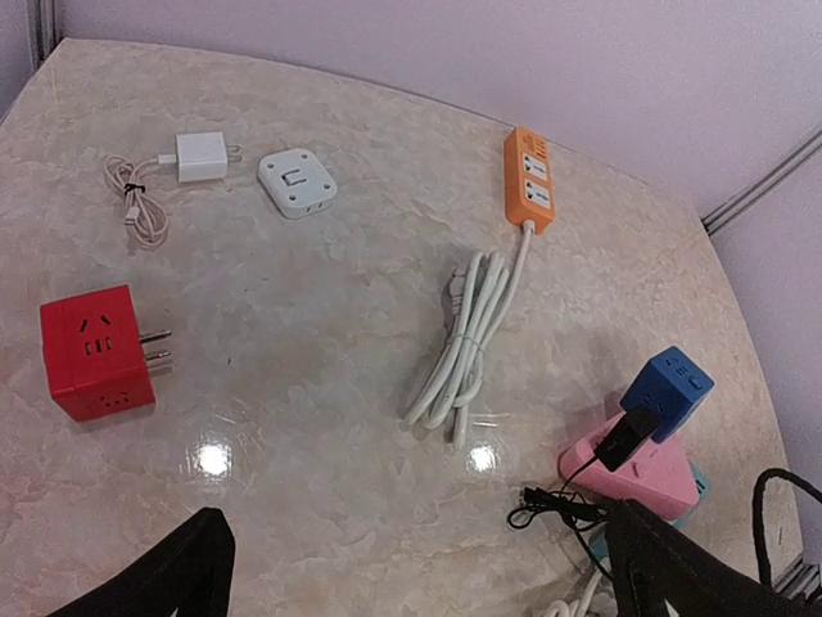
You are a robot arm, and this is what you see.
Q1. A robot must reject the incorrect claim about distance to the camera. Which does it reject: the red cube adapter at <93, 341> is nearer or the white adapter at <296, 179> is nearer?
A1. the white adapter is nearer

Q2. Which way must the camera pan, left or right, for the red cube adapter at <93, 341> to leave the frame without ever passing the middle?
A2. right

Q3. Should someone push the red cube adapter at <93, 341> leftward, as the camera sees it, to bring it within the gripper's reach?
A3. no

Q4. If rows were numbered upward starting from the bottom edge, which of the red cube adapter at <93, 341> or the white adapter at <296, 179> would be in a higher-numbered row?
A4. the white adapter

